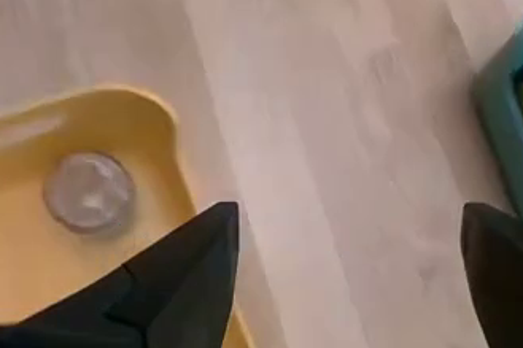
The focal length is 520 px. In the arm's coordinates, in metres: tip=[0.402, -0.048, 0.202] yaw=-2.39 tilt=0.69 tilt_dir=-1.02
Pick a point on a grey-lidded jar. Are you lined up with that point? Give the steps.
Grey-lidded jar: pixel (89, 189)
Going straight down, the gripper lands at: (263, 271)
Gap right in the image ≈ -0.087 m
Gap up in the image ≈ 0.031 m
Image right, in the arm's axes = (cos(yaw), sin(yaw)) = (cos(-2.39), sin(-2.39)) = (-0.731, -0.683)
Image up, in the arm's axes = (-sin(yaw), cos(yaw)) = (0.683, -0.731)
Move = gap right * image right + gap up * image up = -0.087 * (-0.731, -0.683) + 0.031 * (0.683, -0.731) = (0.085, 0.037) m
Target = tip + move = (0.402, -0.048) + (0.085, 0.037) = (0.487, -0.011) m
Length of the move = sqrt(0.085^2 + 0.037^2) = 0.093 m
Lined up (within 0.02 m)? 0.093 >= 0.02, so no
